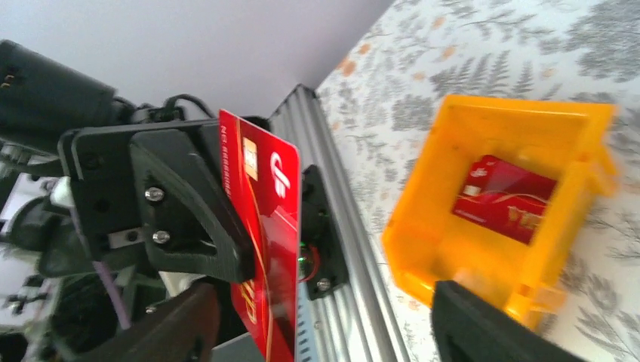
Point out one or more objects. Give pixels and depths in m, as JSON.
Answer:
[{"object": "orange bin", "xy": [423, 250], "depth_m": 0.308}]

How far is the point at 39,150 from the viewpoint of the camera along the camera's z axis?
0.617 feet

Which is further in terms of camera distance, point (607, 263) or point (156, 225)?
point (607, 263)

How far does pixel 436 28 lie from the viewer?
421 mm

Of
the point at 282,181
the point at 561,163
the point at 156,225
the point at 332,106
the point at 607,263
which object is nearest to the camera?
the point at 282,181

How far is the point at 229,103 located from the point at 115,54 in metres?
0.20

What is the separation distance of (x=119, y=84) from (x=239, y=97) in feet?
0.68

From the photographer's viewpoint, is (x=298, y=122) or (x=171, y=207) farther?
(x=298, y=122)

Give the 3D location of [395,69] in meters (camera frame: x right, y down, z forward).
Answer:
(0.105, -0.161, 0.455)

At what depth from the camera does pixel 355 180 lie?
448 millimetres

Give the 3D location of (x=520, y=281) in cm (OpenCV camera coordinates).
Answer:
(12.2, 6.0, 19.7)

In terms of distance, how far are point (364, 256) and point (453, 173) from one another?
6.03 inches

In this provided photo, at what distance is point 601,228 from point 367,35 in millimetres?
429

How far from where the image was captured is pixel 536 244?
0.645ft

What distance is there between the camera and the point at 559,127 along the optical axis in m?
0.22

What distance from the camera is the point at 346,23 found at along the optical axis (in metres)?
0.57

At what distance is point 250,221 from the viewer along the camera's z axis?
10.6 cm

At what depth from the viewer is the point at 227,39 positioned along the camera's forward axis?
1.788 feet
